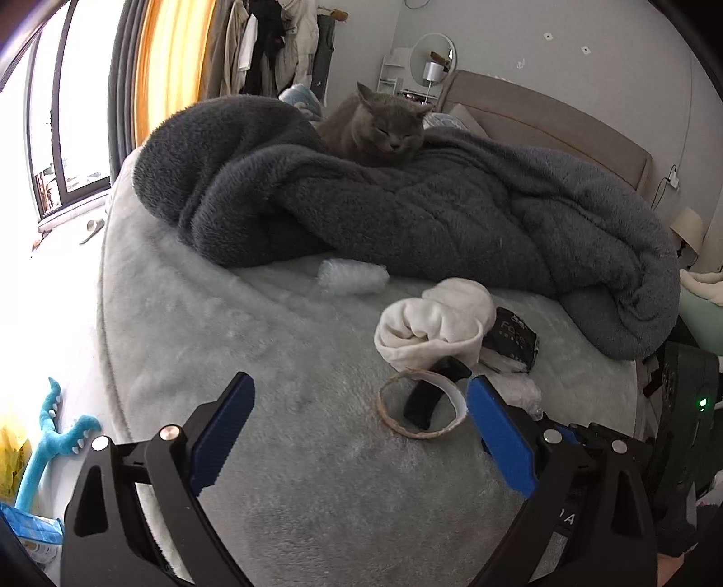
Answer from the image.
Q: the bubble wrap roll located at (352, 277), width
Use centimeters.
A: 3.1 centimeters
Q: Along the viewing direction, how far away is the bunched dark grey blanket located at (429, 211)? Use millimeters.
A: 310 millimeters
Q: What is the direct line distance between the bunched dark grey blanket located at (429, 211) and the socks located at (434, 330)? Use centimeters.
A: 18.7 centimeters
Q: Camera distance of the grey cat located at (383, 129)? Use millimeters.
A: 329 millimeters
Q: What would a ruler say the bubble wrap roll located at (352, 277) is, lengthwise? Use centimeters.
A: 6.6 centimeters
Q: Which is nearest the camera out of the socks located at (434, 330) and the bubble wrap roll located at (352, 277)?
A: the socks
